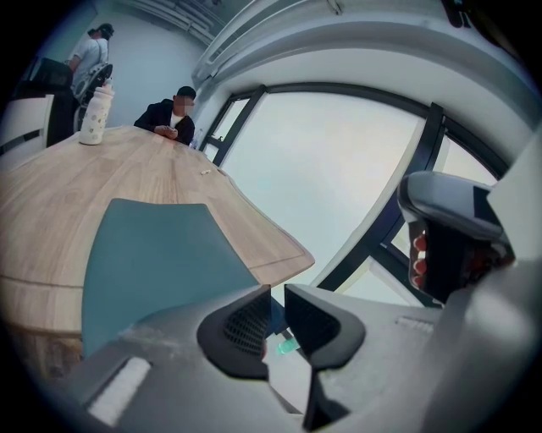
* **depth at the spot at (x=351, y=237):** 54.8 centimetres.
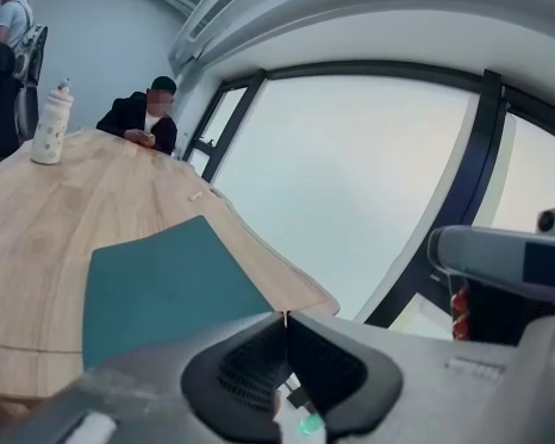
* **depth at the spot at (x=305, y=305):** 33.0 centimetres.
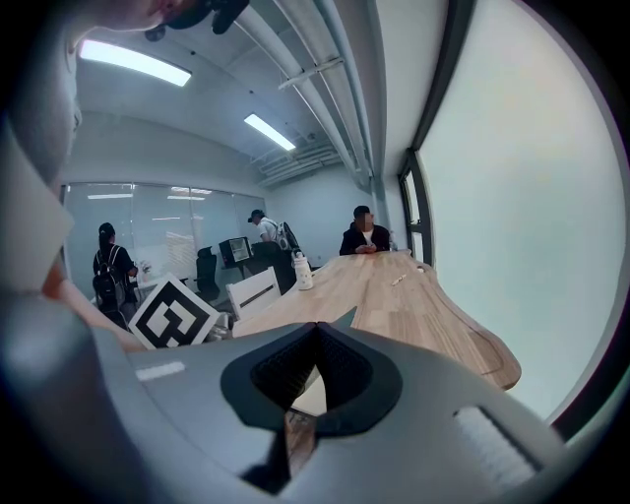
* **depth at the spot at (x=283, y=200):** 405.5 centimetres.
